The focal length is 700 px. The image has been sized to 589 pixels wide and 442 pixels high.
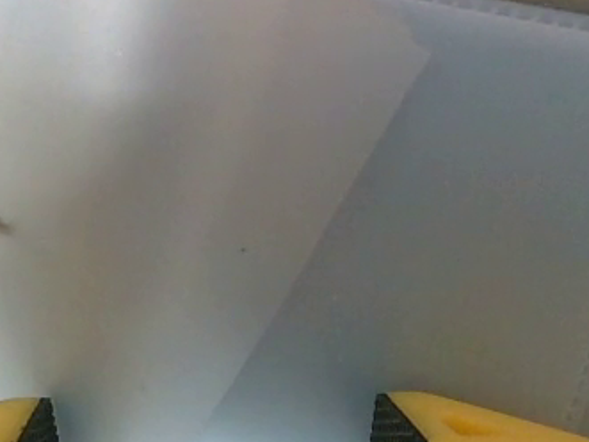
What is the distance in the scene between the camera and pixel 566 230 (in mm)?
92

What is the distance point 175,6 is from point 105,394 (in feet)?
0.196

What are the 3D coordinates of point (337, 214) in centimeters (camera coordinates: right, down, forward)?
(0.6, -0.1, 9.7)

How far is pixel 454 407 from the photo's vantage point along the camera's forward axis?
88mm

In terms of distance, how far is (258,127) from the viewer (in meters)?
0.095

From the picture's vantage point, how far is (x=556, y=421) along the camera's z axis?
9.9cm

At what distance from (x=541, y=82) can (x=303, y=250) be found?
3.8cm

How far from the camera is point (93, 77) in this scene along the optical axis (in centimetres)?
9.5

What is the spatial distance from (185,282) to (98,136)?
0.025 m

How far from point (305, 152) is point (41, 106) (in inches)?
1.55

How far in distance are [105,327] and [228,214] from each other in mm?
27

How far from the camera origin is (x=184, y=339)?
4.10 inches

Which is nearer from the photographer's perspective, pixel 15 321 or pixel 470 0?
pixel 470 0

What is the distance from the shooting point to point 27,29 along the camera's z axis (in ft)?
0.314

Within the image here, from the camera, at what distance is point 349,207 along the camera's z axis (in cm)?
9.7

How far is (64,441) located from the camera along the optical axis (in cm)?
11.0

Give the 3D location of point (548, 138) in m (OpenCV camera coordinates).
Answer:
(0.031, -0.010, 0.090)

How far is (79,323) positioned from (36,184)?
0.022 meters

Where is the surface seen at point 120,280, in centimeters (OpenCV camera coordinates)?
(-2.6, 0.9, 10.3)
